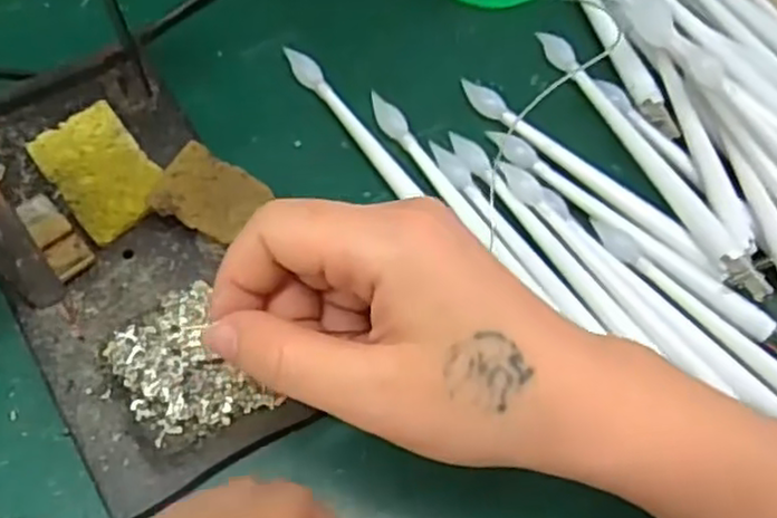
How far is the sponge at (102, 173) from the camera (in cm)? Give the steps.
Edges: (62, 121), (138, 222)
True span ≈ 5.3 cm
Apparent span = √((138 - 62)² + (222 - 121)²) = 126 px
Focal length ≈ 770 px
Distance from the camera = focal length · true span / apparent span = 770 · 5.3 / 126 = 32.4 cm
